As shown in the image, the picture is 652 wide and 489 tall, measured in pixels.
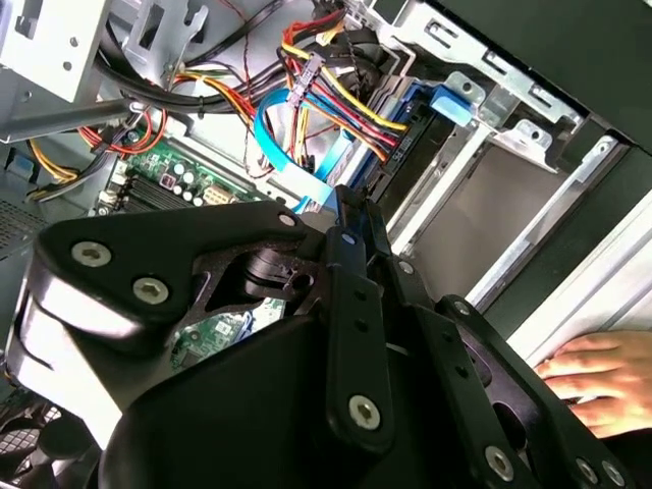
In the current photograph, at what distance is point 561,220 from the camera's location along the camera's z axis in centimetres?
16.8

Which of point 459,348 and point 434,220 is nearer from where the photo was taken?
point 459,348

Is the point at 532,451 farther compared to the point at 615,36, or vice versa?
the point at 615,36

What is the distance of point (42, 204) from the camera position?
328 mm

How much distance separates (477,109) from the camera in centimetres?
16.6

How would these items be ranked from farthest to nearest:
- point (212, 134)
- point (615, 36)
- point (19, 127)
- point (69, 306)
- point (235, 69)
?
point (212, 134) → point (235, 69) → point (19, 127) → point (615, 36) → point (69, 306)

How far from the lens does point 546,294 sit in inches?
7.04

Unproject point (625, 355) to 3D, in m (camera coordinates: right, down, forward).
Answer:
(0.273, 0.102, 0.362)

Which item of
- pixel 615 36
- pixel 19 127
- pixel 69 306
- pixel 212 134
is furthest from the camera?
pixel 212 134

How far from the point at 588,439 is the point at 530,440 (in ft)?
0.039

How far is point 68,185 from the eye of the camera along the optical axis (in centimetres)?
31.7

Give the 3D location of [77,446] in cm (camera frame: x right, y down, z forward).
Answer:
(-19.3, 16.0, 31.1)

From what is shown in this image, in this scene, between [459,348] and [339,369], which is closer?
[339,369]

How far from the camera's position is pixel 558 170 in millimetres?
169

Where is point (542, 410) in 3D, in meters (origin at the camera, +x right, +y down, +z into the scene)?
(0.050, 0.038, 0.091)

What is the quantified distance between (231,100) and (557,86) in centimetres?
17.7

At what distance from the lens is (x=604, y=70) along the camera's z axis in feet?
0.472

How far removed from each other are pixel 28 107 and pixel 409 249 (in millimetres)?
281

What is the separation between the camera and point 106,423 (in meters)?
0.066

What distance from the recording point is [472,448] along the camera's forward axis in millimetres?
66

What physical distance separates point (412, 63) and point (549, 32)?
6.7cm
